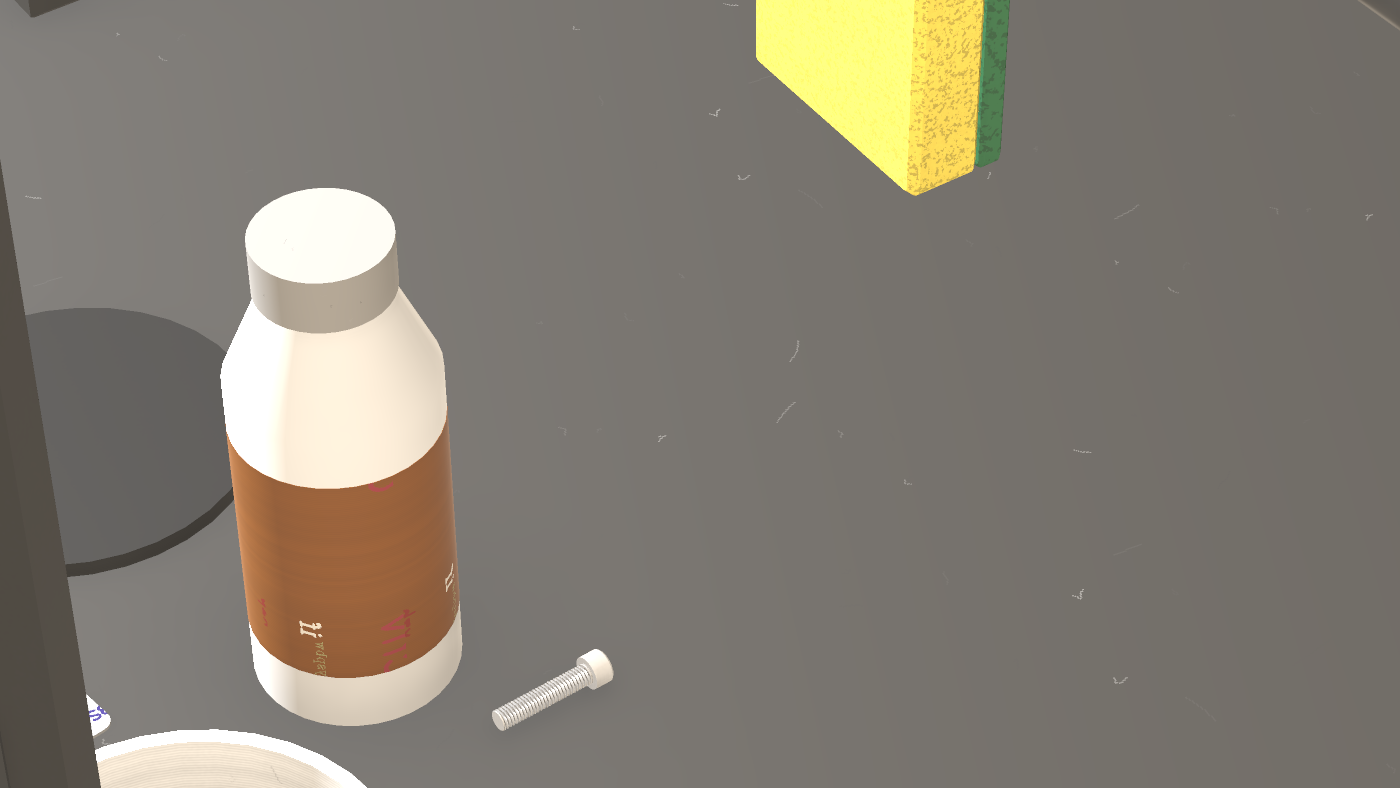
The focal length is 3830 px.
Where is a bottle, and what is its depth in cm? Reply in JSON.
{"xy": [341, 467], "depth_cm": 77.5}
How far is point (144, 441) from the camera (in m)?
0.89
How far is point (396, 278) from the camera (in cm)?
76.9
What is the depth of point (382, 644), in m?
0.81
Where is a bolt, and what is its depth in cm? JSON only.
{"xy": [556, 689], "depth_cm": 82.6}
